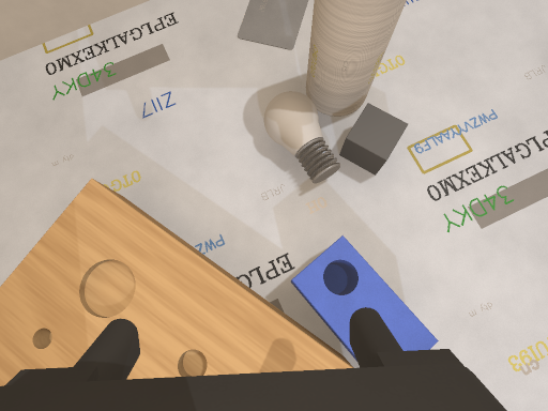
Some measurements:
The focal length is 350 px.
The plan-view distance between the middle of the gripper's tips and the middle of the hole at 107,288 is 10.0 cm.
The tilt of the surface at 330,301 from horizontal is 0 deg.
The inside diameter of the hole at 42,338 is 1.2 cm.
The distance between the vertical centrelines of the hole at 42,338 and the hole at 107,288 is 4.9 cm.
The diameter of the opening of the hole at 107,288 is 3.7 cm.
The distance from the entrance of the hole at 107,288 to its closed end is 0.6 cm.
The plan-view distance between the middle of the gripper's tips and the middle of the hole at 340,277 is 5.7 cm.
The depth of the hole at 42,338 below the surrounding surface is 1.6 cm.
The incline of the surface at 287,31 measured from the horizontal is 0 deg.
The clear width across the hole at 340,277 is 2.2 cm.
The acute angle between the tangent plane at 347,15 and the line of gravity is 0 deg.
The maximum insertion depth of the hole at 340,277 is 4.0 cm.
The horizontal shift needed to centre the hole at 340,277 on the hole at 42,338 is 19.1 cm.
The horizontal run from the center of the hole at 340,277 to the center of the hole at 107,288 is 15.0 cm.
